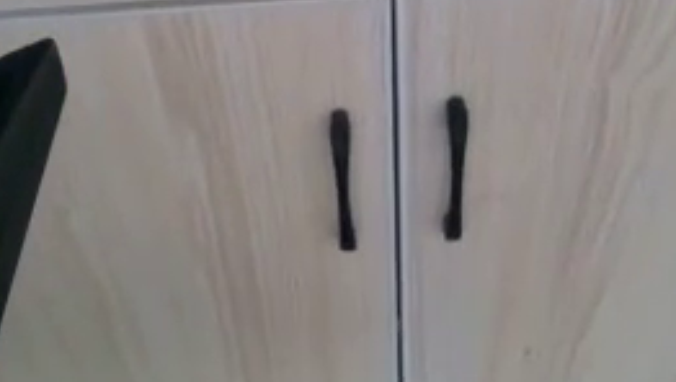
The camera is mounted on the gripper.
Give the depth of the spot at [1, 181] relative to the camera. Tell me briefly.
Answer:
From where the picture was taken, the spot at [1, 181] is about 9.9 cm away.
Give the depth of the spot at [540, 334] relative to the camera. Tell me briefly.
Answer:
From where the picture was taken, the spot at [540, 334] is about 73.0 cm away.
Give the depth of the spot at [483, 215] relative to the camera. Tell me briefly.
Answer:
From where the picture was taken, the spot at [483, 215] is about 61.3 cm away.
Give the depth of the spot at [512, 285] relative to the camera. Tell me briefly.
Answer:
From where the picture was taken, the spot at [512, 285] is about 67.3 cm away.
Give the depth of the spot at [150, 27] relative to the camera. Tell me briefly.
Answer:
From where the picture was taken, the spot at [150, 27] is about 46.6 cm away.
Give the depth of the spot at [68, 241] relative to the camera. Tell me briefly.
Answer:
From where the picture was taken, the spot at [68, 241] is about 60.0 cm away.
